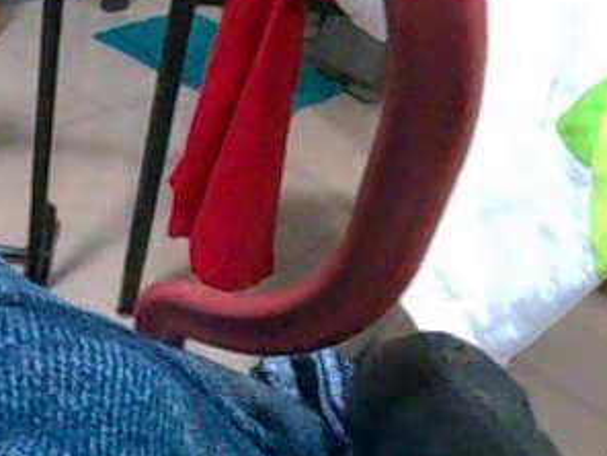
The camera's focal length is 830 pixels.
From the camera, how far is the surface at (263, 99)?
Roughly 492 millimeters.
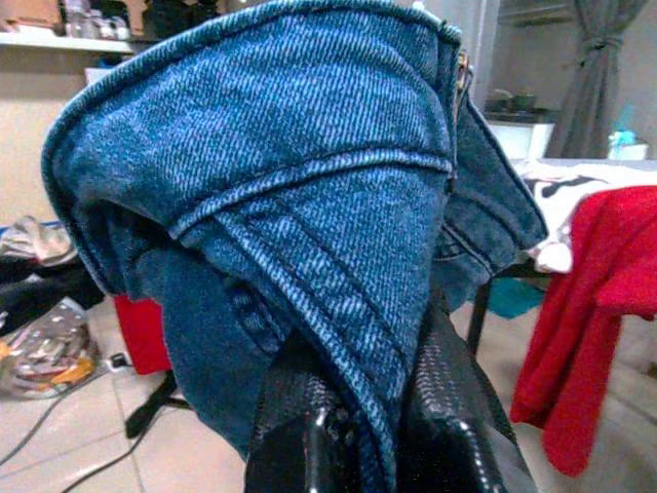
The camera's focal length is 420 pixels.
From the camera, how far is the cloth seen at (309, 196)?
Roughly 67 millimeters.
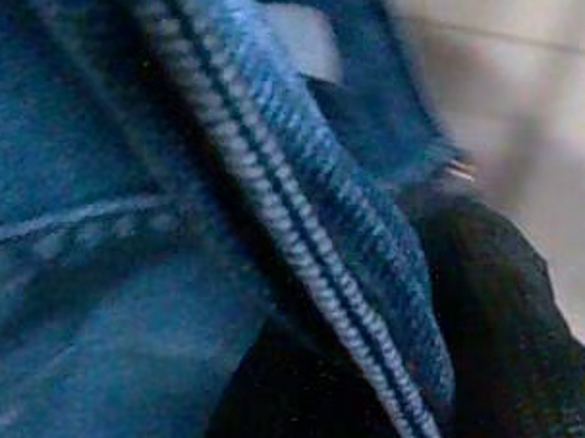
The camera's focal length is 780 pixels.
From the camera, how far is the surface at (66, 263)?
Roughly 106 millimeters.
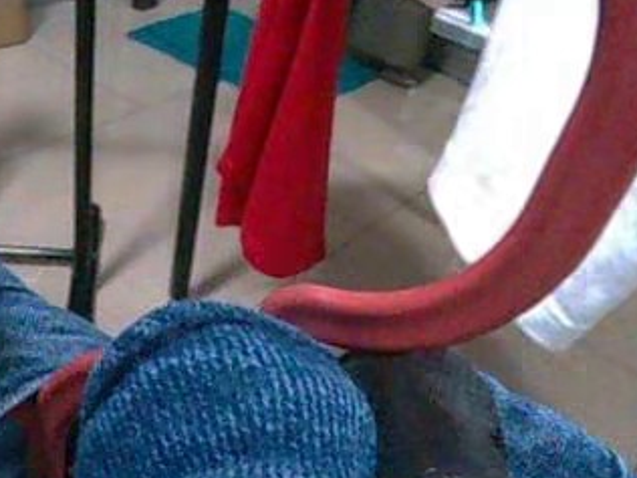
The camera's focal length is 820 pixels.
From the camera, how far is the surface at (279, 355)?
Roughly 64 millimeters.
